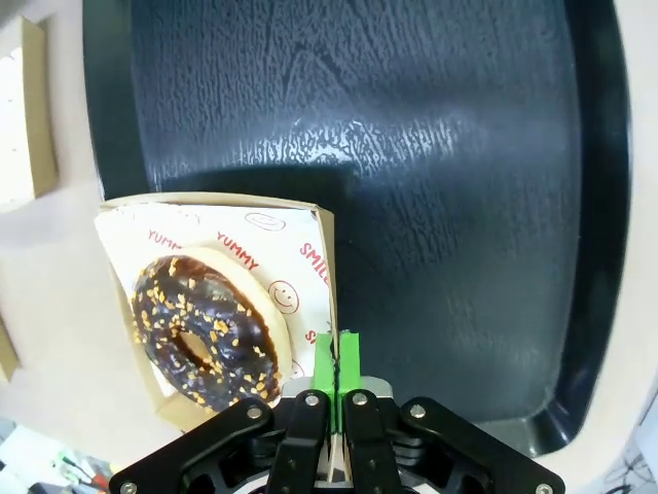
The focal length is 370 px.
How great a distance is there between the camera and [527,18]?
14.3cm

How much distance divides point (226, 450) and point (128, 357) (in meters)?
0.24

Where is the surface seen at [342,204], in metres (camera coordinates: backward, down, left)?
(-0.193, -0.026, -0.007)

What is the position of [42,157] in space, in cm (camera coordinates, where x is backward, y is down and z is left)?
(-21.0, -7.1, 21.1)

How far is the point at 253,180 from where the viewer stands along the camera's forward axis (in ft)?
0.64

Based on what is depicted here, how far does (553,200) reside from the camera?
6.81 inches

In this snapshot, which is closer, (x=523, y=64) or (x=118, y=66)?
(x=523, y=64)

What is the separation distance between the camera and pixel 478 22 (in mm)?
150

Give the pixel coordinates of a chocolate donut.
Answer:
(200,329)

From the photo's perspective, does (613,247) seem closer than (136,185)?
Yes

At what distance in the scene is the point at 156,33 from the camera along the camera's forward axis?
175 mm

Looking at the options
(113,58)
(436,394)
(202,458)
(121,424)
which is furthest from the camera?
(121,424)

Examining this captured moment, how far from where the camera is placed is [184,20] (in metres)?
0.17

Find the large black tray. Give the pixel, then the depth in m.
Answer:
[442,154], 0.176 m

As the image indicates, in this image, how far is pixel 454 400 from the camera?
0.22 meters

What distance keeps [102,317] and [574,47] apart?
369mm

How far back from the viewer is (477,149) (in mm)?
172

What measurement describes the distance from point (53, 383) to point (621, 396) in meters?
0.54

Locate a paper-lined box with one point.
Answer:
(221, 209)

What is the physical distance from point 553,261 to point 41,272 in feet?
1.28
